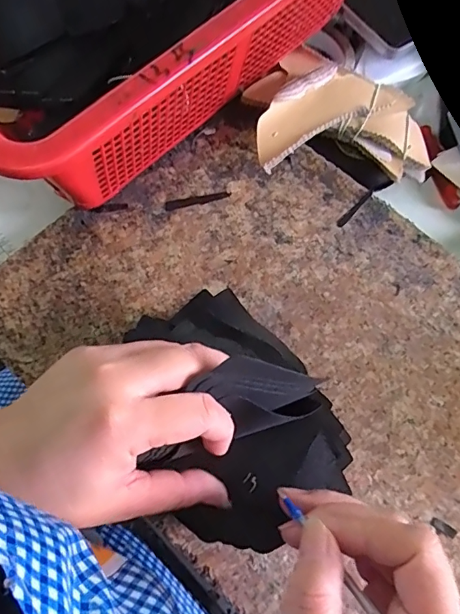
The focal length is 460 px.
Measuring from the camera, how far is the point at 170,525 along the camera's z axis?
0.293 meters

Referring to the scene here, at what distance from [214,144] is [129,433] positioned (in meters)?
0.280

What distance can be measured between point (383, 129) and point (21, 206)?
317 millimetres

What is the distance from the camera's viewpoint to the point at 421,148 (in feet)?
1.284

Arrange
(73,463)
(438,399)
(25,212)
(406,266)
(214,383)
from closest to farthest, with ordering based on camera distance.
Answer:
1. (73,463)
2. (214,383)
3. (438,399)
4. (406,266)
5. (25,212)

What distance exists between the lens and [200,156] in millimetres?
391

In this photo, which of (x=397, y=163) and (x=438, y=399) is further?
(x=397, y=163)

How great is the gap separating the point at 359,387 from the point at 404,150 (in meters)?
0.207

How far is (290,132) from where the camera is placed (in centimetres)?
38.1

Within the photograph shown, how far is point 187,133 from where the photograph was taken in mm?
387

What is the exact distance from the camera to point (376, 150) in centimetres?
39.5

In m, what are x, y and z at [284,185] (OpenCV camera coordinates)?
(0.045, -0.101, 0.384)

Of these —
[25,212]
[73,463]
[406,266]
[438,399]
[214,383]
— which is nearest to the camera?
[73,463]

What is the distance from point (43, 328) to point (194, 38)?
0.718ft

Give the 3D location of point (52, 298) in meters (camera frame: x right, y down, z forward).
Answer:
(-0.133, -0.007, 0.344)

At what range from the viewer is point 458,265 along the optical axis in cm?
36.3

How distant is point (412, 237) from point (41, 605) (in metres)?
0.344

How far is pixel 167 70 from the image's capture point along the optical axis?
0.861ft

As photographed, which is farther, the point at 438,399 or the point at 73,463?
the point at 438,399

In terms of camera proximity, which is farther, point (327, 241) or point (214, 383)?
point (327, 241)

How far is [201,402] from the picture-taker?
21.3 centimetres

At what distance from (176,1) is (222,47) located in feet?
0.549

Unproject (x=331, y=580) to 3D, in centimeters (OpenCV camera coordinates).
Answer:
(3.8, 10.3, 17.4)
